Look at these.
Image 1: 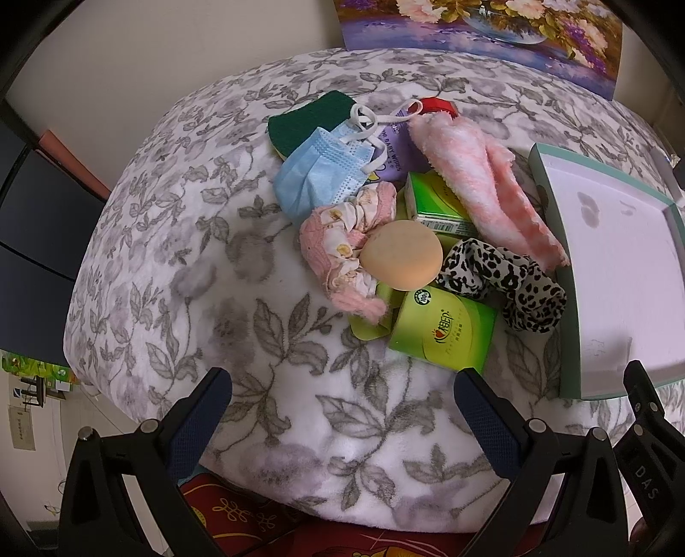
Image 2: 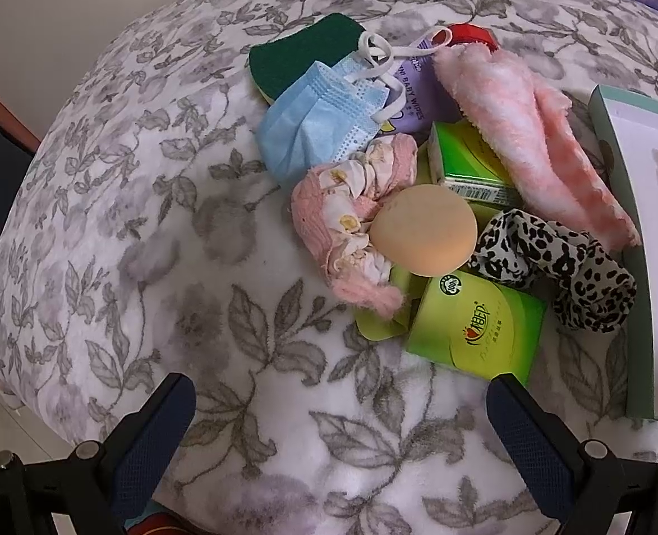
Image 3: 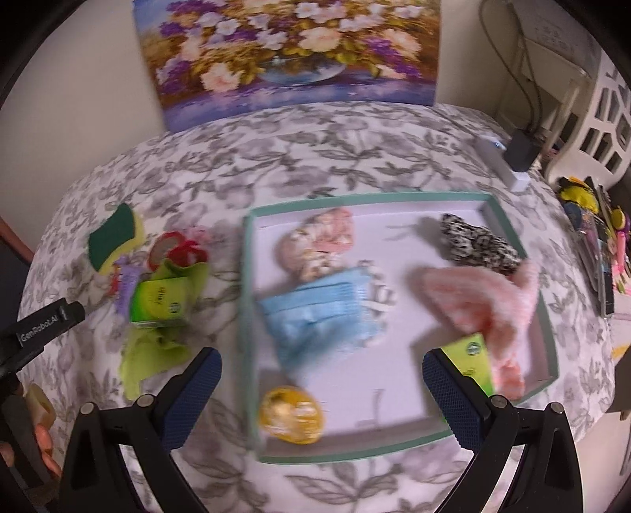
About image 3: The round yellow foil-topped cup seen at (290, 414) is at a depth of 159 millimetres.
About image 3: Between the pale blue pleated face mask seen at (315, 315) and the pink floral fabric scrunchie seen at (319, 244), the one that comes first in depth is the pale blue pleated face mask.
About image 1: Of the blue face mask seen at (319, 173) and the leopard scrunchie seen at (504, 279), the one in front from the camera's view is the leopard scrunchie.
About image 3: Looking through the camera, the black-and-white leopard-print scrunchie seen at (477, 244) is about 210 millimetres away.
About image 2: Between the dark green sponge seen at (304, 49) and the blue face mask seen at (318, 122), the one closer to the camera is the blue face mask.
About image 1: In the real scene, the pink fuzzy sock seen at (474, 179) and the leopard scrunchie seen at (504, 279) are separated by 66 millimetres, point to point.
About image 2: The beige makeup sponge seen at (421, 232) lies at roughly 155 millimetres from the camera.
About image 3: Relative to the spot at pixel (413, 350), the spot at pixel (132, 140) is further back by 225 millimetres.
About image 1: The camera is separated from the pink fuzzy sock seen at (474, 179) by 141 millimetres.
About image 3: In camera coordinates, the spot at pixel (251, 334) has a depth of 196 millimetres.
